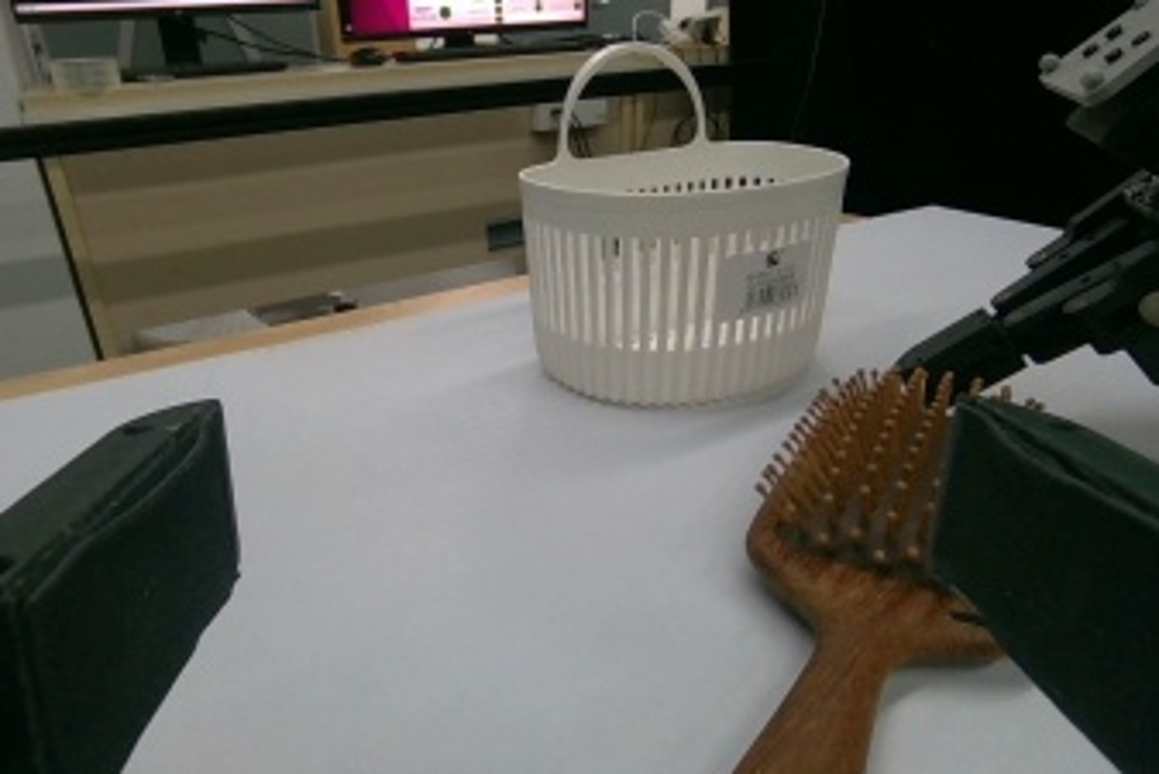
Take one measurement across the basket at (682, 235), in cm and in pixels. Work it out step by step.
Actual size ≈ 14.2 cm
Edges: (525, 205), (830, 258)
Apparent size = √((830 - 525)² + (258 - 205)²) = 310 px
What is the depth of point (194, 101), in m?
1.230
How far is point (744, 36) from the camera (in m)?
1.437
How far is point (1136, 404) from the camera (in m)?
0.326
